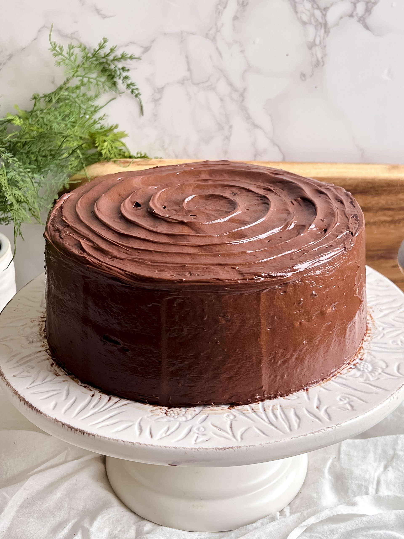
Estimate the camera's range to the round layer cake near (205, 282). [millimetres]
543
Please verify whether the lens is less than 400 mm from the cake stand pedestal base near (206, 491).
No
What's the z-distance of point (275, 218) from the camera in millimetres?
610
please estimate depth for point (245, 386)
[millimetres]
577
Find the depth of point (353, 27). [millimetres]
823
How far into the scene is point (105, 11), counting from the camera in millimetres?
796
